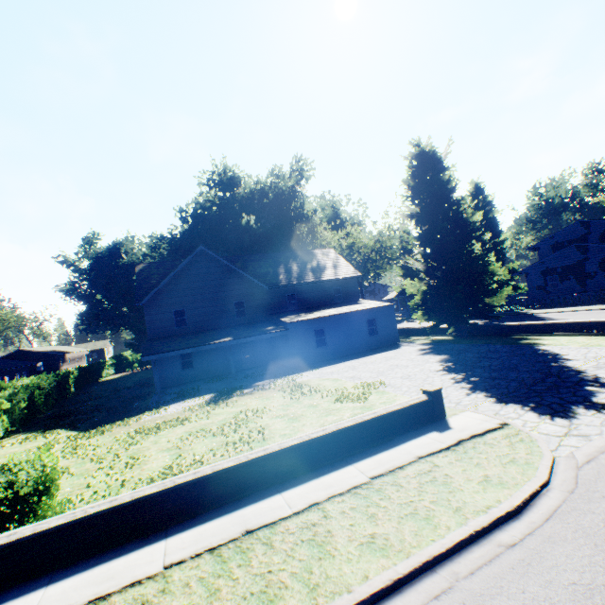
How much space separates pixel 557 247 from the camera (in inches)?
1672

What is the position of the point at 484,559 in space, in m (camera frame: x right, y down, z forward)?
(2.51, 3.55, 4.18)

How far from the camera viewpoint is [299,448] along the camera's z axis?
23.7 ft

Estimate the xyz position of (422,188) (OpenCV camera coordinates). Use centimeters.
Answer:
(886, -844, 2241)

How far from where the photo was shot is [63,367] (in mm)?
62781

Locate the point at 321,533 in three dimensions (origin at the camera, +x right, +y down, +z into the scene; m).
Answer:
(0.32, 3.84, 5.03)

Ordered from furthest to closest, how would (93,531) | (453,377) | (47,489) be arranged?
1. (453,377)
2. (47,489)
3. (93,531)

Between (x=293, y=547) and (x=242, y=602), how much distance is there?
1042 mm

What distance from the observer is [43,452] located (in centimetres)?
664

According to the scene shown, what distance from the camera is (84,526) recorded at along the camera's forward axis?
18.3 ft

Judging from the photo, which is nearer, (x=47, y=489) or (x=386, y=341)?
(x=47, y=489)

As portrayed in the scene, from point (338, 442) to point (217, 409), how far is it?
859 cm

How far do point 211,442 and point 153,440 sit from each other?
2985mm

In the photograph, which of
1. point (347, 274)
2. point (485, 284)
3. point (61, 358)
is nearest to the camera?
point (485, 284)

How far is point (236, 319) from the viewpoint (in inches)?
1058

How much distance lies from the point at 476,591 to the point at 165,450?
31.4 feet

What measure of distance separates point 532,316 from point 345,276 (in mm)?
18380

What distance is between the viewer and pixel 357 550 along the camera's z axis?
14.9 ft

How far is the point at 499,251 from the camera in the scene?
196 feet

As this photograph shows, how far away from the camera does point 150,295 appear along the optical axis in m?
24.2

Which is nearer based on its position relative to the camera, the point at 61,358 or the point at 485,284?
the point at 485,284

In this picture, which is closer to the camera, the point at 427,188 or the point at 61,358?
the point at 427,188

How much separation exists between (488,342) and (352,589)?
19517 mm
